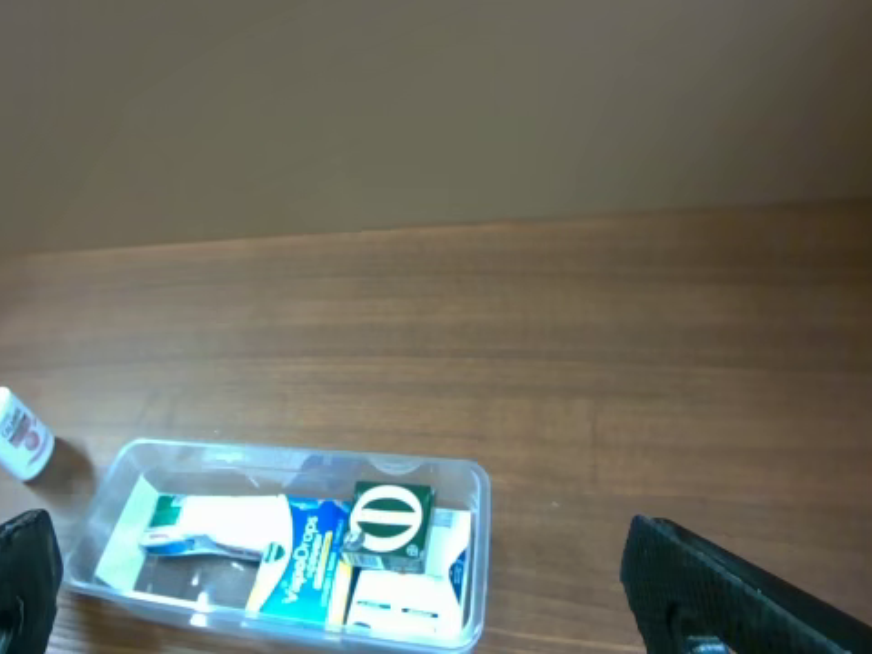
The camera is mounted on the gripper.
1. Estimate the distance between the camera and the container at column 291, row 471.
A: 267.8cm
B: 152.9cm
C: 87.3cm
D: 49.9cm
D
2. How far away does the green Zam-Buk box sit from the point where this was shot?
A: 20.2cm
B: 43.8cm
B
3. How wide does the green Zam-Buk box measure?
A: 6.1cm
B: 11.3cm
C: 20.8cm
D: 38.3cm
A
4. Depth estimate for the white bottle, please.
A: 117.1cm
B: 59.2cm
B
